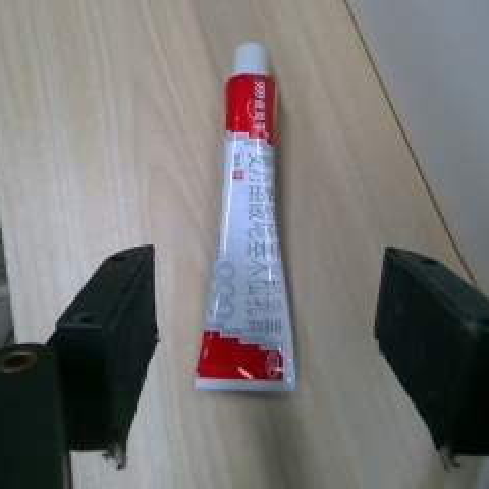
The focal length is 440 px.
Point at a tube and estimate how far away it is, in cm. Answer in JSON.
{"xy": [247, 349], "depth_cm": 15.3}
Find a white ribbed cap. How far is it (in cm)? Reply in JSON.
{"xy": [249, 60], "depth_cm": 17.9}
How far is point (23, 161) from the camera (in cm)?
19.0
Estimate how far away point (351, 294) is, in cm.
16.6
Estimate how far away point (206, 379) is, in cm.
15.2
